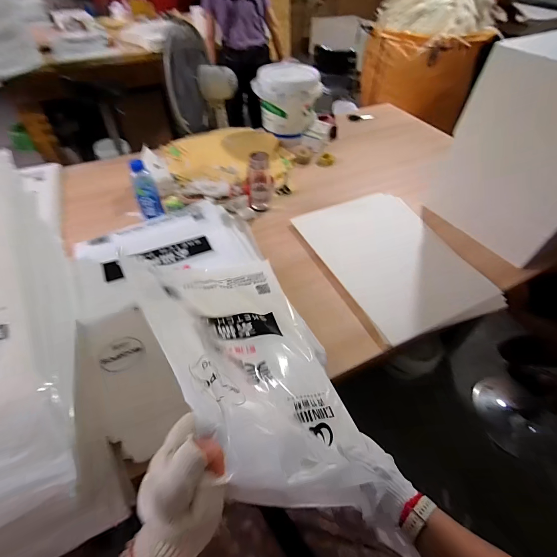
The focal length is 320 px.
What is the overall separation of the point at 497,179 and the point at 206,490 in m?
1.315

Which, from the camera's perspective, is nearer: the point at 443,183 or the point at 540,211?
the point at 540,211

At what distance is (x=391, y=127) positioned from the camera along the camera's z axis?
5.247ft

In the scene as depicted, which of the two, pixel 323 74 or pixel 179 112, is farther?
pixel 323 74

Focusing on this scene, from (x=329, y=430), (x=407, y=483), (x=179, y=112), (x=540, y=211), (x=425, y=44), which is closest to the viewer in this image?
(x=407, y=483)

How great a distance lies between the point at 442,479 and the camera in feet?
4.156

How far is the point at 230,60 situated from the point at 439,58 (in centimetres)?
133.4

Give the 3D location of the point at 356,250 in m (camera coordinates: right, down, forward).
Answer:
(0.242, -0.086, 0.988)

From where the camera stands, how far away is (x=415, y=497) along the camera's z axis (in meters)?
0.456

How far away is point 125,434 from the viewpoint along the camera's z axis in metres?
0.580

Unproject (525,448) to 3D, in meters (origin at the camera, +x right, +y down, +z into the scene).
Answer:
(0.963, 0.664, 1.244)

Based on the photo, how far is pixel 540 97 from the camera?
90.7 cm

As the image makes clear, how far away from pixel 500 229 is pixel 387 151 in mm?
757

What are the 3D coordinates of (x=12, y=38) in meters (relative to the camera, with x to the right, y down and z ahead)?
(-1.487, -1.344, 1.785)

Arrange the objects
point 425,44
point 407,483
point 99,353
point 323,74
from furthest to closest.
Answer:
point 323,74, point 425,44, point 99,353, point 407,483

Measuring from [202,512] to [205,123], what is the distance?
58.91 inches

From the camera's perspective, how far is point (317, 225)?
41.61 inches

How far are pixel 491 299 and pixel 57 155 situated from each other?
2.813m

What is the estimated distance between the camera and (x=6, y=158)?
0.575 m

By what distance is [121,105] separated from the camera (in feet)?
6.905

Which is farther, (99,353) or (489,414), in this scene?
(489,414)

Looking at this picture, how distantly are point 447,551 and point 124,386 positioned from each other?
1.906 ft

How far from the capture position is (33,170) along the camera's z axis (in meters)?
1.135
